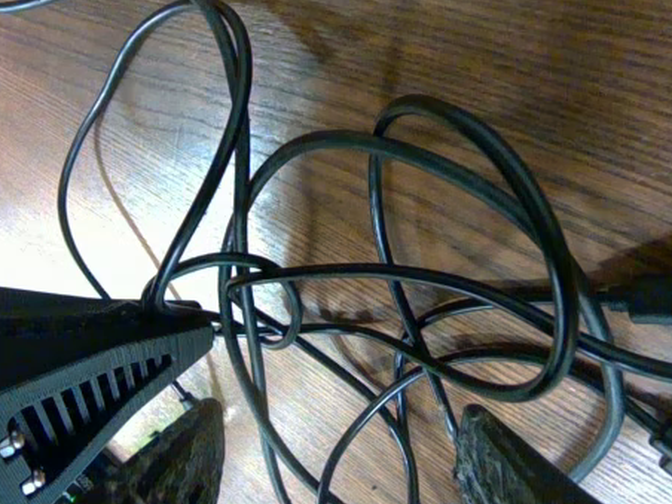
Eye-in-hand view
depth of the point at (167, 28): 16 cm
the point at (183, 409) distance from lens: 27 cm
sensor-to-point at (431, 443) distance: 16 cm
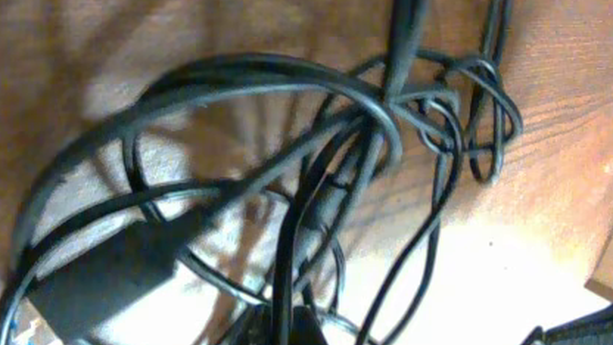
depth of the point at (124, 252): 10 cm
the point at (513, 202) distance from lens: 34 cm
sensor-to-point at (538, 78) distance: 28 cm
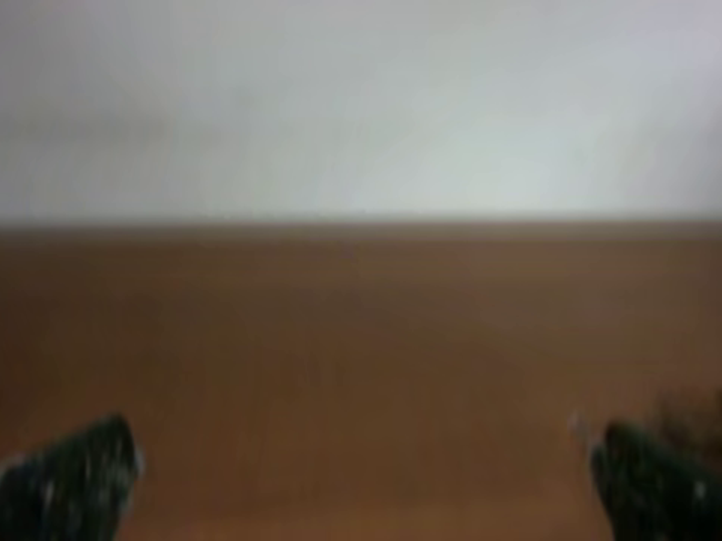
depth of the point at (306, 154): 63 cm
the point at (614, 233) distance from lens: 73 cm
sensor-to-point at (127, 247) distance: 63 cm
